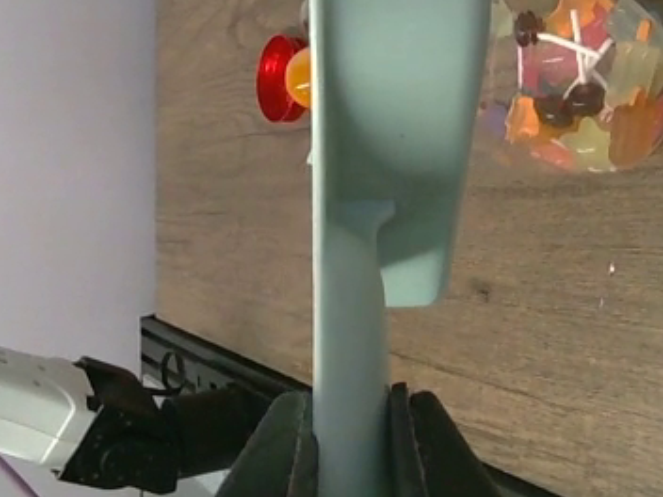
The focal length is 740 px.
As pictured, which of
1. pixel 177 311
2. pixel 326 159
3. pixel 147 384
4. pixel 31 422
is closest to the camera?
pixel 326 159

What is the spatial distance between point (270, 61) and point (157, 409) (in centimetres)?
27.4

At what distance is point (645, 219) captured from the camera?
0.959 feet

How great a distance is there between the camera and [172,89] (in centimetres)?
77.0

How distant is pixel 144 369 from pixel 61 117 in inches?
12.03

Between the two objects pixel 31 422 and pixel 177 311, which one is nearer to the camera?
pixel 31 422

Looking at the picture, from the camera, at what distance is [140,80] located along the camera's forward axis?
0.85 m

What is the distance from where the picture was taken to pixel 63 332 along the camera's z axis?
835 mm

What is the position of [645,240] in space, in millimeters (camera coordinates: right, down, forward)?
(126, -4, 293)

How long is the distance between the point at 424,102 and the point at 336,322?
0.102 ft

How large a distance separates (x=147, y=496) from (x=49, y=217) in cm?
34.0

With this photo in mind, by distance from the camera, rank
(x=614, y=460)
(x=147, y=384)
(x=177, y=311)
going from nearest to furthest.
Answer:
(x=614, y=460), (x=177, y=311), (x=147, y=384)

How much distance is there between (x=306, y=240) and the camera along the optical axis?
53.1 centimetres

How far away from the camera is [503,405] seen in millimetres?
370

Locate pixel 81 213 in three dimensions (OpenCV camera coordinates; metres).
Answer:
(-0.281, -0.040, 0.833)

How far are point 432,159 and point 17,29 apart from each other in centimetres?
79.9

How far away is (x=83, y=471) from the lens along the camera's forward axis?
0.53 m

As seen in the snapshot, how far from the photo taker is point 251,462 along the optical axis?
0.247ft

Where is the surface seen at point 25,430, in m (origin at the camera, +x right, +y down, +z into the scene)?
(-0.200, 0.118, 0.497)

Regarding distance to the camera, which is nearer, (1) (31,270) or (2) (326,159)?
(2) (326,159)

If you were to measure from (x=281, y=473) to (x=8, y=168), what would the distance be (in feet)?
2.63

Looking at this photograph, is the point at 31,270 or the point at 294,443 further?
the point at 31,270

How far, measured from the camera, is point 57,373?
0.52 meters
